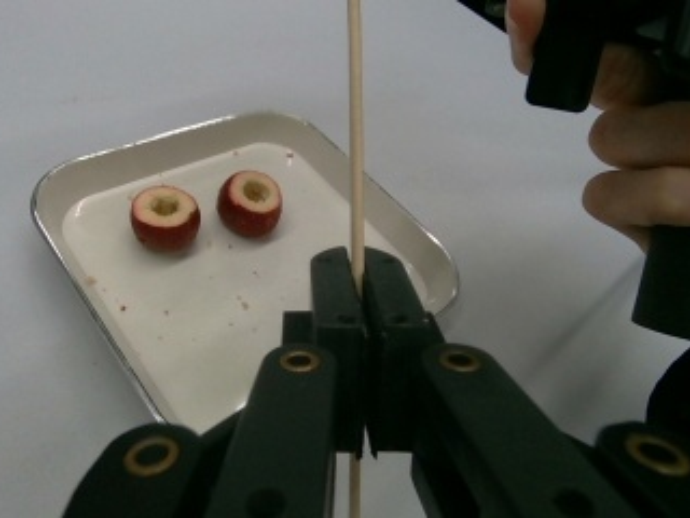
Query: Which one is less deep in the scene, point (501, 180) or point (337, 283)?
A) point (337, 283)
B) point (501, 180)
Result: A
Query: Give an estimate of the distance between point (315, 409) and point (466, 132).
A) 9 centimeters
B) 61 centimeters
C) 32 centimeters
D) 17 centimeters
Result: C
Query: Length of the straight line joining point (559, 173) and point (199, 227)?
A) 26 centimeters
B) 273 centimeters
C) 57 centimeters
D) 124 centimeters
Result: A
